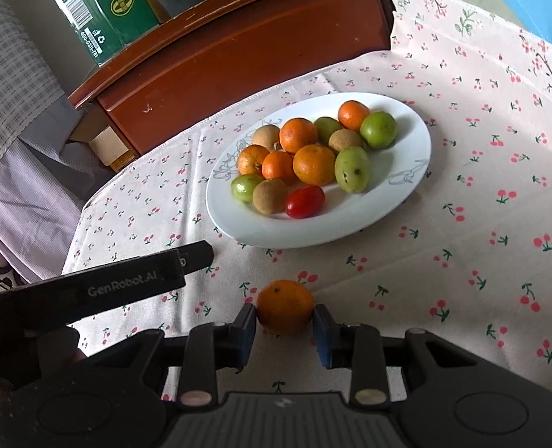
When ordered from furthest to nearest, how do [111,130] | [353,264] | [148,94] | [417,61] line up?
[111,130], [148,94], [417,61], [353,264]

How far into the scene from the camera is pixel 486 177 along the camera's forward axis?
7.03 inches

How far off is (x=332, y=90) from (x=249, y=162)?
0.171 meters

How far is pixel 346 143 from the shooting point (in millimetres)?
225

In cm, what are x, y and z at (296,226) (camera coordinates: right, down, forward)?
(1.5, 0.2, 21.2)

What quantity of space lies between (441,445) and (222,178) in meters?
0.277

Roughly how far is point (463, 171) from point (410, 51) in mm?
243

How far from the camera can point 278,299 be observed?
136mm

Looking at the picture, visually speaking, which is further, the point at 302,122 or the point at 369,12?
the point at 369,12

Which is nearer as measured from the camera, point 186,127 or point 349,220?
point 349,220

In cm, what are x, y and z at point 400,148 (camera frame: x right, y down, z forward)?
(10.0, -6.2, 22.1)

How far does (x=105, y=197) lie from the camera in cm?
42.9

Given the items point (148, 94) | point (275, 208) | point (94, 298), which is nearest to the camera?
point (94, 298)

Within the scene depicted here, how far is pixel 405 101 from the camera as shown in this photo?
27.9cm

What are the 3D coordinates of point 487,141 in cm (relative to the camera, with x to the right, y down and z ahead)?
(18.0, -7.4, 20.0)

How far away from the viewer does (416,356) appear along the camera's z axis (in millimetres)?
68

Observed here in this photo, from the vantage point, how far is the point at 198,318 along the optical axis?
8.14 inches

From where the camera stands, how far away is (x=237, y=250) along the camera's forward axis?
0.235 m

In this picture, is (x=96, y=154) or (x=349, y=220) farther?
(x=96, y=154)

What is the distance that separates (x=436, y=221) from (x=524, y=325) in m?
0.091

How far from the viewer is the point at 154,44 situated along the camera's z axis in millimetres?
314

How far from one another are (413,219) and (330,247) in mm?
61

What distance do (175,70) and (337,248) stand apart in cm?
33.9
